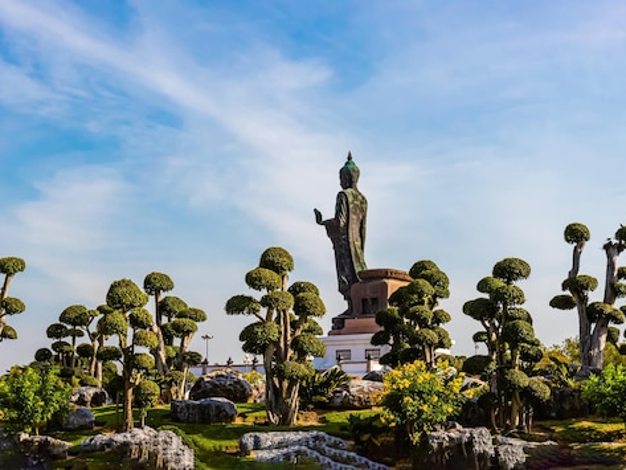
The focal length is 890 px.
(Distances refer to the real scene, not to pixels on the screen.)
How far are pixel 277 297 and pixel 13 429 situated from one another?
390 inches

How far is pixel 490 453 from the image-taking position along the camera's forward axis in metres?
27.2

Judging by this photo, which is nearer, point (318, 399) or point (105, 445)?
point (105, 445)

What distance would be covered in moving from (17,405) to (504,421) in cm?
1651

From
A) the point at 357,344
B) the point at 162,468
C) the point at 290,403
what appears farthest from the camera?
the point at 357,344

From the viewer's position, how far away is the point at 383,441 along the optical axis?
2918 centimetres

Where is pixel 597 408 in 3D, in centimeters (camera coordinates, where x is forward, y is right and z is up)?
(2880, 924, -563)

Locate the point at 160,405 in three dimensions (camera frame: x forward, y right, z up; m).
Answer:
(35.83, -6.10, -6.84)

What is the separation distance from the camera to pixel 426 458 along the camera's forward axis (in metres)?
27.8

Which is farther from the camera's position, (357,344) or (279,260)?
(357,344)

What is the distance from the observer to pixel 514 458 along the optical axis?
27.3 m

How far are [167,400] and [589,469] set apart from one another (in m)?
17.5

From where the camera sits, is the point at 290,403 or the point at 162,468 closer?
the point at 162,468

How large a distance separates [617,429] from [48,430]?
19829 millimetres

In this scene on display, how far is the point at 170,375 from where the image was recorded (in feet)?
117

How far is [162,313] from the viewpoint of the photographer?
119ft

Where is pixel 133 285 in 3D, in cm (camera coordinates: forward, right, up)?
(3210, -645, -181)

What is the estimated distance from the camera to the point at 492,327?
3242 centimetres

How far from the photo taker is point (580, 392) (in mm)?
32742

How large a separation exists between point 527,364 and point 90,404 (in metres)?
17.7

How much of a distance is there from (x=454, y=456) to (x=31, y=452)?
13.5 metres

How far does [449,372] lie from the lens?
117 ft

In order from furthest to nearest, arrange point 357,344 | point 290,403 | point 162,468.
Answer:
1. point 357,344
2. point 290,403
3. point 162,468
